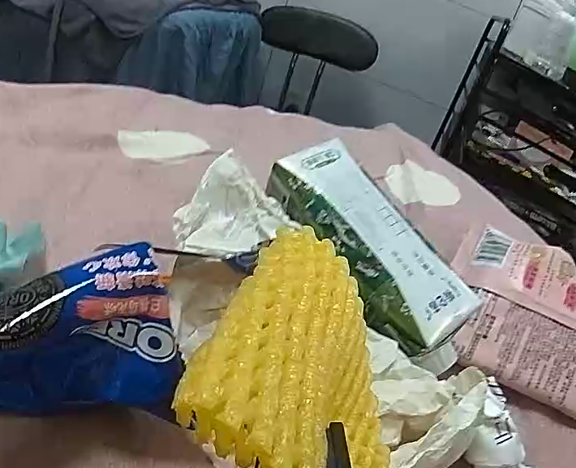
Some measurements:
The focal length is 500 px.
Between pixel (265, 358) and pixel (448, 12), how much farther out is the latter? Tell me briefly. 1100 mm behind.
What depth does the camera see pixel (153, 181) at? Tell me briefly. Pixel (153, 181) sits about 309 mm away.
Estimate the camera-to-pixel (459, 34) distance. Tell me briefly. Approximately 1221 mm.
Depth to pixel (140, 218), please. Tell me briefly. Close to 278 mm.
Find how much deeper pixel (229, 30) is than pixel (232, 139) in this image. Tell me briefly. About 648 mm.
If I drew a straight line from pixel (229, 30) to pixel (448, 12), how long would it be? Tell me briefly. That's roughly 593 mm.
